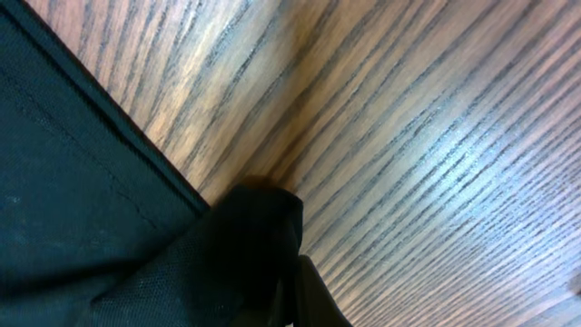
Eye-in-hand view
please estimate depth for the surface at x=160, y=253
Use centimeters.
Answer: About 12.3 cm.
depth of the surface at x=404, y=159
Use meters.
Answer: About 0.096 m.
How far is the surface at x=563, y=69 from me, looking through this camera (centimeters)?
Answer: About 8.0 cm.
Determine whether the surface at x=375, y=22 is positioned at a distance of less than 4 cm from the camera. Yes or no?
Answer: No.
